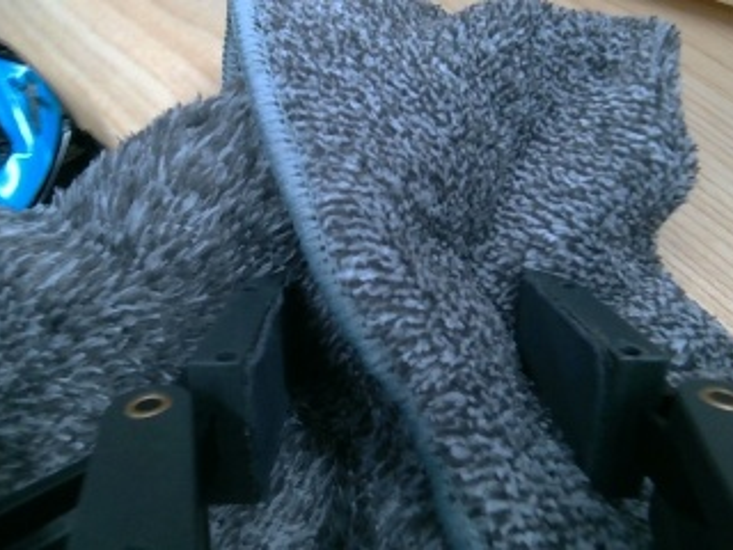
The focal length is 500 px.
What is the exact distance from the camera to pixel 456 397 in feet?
0.250

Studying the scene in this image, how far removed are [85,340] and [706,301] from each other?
5.38 inches

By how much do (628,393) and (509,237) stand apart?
42 mm

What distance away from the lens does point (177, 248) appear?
9.6 cm

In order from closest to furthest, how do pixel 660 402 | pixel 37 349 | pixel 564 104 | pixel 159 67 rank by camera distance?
pixel 660 402 → pixel 37 349 → pixel 564 104 → pixel 159 67

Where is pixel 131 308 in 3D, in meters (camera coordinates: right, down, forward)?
(-0.044, 0.006, 0.093)

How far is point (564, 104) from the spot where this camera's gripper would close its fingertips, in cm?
6.3

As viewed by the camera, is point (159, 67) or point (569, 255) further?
point (159, 67)

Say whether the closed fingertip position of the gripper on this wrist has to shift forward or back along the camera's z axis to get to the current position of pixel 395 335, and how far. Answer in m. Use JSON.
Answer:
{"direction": "back", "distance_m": 0.035}

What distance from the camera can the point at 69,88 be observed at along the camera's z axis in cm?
14.3

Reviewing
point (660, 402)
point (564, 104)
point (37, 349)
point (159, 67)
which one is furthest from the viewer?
point (159, 67)

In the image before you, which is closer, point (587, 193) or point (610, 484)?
point (610, 484)

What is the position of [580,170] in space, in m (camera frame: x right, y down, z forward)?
(0.047, -0.023, 0.109)

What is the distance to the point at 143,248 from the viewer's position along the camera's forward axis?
9.6 centimetres

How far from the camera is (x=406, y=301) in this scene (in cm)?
8.0

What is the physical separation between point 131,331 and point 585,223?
9.2 cm

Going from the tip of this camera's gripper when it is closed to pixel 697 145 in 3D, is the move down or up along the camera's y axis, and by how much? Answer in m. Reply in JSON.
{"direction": "up", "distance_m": 0.043}

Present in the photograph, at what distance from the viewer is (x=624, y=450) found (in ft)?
0.234

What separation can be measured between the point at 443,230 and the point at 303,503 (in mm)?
54

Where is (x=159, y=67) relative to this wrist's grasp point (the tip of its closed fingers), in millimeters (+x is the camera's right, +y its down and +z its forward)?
(-70, -68, 35)

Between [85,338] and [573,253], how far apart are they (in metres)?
0.096

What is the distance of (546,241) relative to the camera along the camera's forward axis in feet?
0.334

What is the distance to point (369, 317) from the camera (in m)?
0.078

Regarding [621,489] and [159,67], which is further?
[159,67]

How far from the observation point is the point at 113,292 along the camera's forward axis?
9.3 cm

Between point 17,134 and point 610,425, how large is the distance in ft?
0.492

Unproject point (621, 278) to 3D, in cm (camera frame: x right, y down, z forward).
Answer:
(5.3, 0.1, 10.3)
